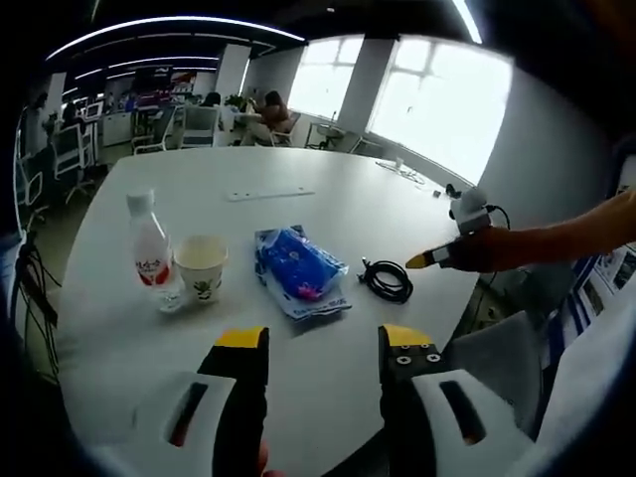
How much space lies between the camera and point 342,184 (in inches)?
33.13

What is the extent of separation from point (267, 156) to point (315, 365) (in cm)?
92.2

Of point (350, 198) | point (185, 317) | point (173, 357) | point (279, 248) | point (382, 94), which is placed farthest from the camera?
point (382, 94)

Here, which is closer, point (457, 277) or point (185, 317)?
point (185, 317)

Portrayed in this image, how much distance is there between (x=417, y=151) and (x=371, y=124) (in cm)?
84.4

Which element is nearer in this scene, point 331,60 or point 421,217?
point 421,217

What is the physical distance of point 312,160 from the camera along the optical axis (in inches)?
41.48

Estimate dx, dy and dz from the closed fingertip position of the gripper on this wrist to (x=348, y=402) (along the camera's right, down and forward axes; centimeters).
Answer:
(3.2, 15.7, 7.5)

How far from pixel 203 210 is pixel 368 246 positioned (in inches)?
16.31

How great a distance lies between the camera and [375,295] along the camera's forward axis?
37.3 cm

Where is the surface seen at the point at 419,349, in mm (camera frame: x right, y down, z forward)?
(45, 53, 81)

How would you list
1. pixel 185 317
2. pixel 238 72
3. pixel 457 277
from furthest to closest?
pixel 238 72 > pixel 457 277 > pixel 185 317

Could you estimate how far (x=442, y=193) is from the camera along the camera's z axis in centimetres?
144.9

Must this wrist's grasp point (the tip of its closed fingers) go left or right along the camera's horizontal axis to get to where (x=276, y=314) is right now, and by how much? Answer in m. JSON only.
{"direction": "left", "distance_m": 0.067}

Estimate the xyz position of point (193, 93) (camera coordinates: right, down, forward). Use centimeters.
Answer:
(-352.9, -384.3, 382.3)

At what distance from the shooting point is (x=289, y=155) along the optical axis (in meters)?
1.024

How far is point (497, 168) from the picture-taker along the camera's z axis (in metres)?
1.571

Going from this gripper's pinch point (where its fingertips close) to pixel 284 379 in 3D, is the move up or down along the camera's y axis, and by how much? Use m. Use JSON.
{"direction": "down", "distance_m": 0.124}

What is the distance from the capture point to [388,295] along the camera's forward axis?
0.371 m

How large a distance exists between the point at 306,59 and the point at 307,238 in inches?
192.69

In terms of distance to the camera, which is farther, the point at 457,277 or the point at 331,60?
the point at 331,60

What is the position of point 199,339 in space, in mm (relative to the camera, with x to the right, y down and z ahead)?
(-163, 134, 214)

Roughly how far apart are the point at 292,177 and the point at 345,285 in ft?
1.708

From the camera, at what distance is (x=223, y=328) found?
241mm

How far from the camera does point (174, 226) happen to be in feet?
1.208

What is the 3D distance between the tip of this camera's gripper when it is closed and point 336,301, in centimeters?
20.9

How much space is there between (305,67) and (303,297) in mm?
4922
